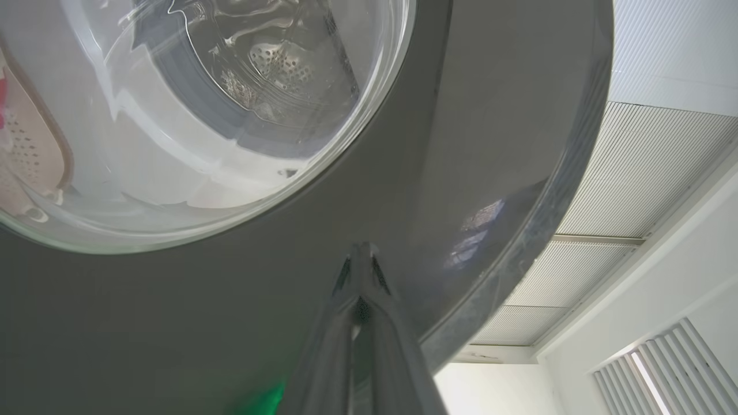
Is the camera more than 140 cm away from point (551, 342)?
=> yes
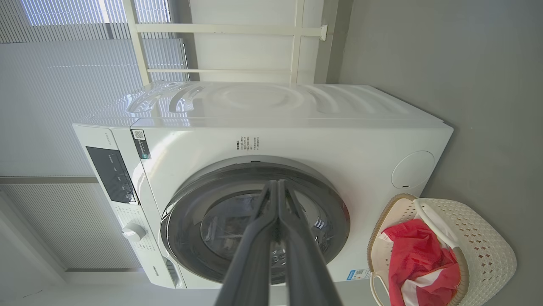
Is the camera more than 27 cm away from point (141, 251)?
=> yes
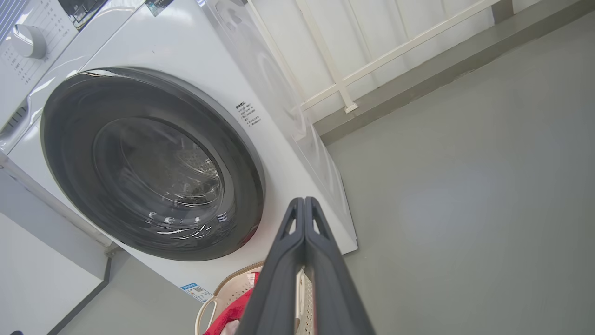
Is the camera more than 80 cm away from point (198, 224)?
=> no
